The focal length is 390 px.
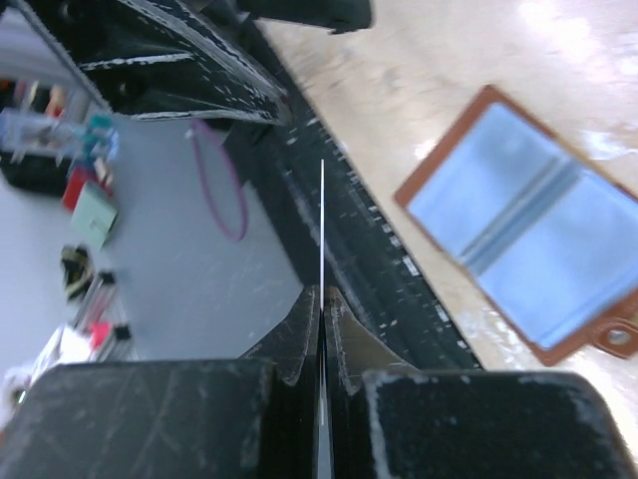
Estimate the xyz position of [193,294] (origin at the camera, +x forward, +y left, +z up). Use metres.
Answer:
(0.513, 0.174, -0.065)

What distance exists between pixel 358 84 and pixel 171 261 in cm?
36.4

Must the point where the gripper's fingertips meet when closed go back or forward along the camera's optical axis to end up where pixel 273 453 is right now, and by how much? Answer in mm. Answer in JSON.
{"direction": "back", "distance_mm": 107}

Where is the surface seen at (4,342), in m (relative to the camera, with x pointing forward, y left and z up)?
(2.001, 1.665, -0.501)

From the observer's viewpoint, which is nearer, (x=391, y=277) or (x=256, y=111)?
(x=256, y=111)

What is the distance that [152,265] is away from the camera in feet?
1.945

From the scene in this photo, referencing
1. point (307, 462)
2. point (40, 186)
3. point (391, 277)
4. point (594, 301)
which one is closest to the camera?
point (307, 462)

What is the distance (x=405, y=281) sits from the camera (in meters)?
0.309

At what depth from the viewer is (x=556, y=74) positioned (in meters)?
0.237

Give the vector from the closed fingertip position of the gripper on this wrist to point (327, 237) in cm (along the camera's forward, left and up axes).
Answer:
(21.0, -0.2, 2.6)

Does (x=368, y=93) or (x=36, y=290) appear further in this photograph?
(x=36, y=290)

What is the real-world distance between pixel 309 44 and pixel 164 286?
1.266ft

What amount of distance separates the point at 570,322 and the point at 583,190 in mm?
77

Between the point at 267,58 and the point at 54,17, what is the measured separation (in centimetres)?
30.8

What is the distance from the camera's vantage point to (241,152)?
0.439 metres

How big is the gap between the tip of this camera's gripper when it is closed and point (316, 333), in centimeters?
5.5

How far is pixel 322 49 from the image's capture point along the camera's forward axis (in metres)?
0.363

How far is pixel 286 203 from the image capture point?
392 mm

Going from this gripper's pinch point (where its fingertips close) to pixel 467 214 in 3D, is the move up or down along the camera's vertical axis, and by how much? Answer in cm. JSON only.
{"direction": "up", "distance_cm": 3.9}

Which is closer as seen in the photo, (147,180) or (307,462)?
(307,462)

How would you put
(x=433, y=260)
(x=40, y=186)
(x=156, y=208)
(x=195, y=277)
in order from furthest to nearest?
(x=40, y=186)
(x=156, y=208)
(x=195, y=277)
(x=433, y=260)

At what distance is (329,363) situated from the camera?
0.076 m

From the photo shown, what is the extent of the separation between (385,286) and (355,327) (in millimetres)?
226

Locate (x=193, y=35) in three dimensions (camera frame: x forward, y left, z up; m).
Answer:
(0.118, 0.040, 0.064)

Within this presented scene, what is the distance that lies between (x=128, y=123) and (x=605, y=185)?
0.664 meters

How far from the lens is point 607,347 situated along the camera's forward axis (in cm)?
22.2

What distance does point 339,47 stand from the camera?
34.9cm
